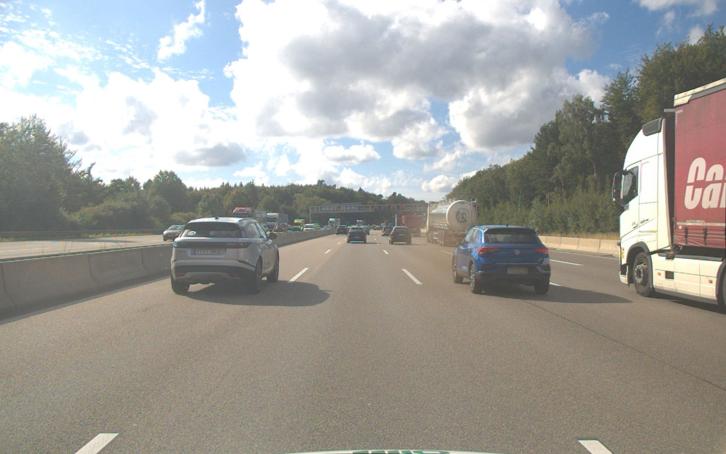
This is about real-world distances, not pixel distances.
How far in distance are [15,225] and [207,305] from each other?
58.2 metres

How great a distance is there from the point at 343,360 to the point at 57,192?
72.0 metres

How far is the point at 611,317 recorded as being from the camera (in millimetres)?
10410

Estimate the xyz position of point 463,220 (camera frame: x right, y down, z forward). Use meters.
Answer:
(7.05, -0.25, 45.58)

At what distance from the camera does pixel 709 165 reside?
11353 millimetres

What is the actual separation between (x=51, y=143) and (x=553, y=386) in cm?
6636

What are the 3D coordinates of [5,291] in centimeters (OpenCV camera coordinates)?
(-639, 114, 1075)

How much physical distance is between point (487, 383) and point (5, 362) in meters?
5.25

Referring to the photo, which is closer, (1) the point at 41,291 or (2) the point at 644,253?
(1) the point at 41,291

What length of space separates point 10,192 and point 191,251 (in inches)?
2271

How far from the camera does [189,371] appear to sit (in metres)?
6.37

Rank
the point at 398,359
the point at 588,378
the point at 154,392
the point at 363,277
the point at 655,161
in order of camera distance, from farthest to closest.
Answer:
the point at 363,277 → the point at 655,161 → the point at 398,359 → the point at 588,378 → the point at 154,392

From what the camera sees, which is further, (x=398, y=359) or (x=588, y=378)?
(x=398, y=359)

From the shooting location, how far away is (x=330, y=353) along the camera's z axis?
24.2 ft

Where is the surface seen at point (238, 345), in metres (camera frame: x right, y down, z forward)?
(-1.67, 1.49, 7.82)

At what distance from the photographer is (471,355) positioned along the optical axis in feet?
24.1

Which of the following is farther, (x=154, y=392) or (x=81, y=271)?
(x=81, y=271)

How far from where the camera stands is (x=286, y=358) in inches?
281

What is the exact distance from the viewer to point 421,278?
18.0 meters

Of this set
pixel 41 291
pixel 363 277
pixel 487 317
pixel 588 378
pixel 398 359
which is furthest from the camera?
pixel 363 277

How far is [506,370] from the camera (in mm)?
6693

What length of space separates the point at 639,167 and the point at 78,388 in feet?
40.9

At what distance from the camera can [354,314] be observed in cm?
1067
